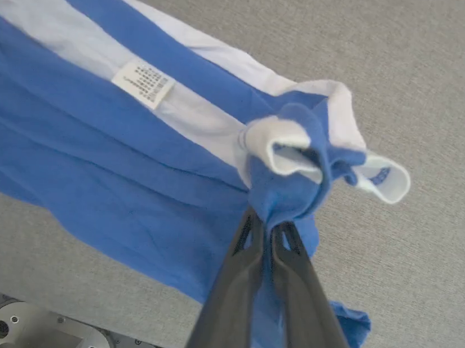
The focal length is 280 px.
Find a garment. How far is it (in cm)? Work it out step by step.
Pixel: (146, 170)
Opposite edges: (105, 253), (195, 31)
Size in pixels = √((195 - 105)² + (253 - 31)²) = 240 px
Actual size ≈ 15.5 cm
Distance = focal length · actual size / size in pixels = 280 · 15.5 / 240 = 18.1 cm
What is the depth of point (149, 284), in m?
0.20
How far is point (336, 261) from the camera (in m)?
0.22
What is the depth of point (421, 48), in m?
0.21
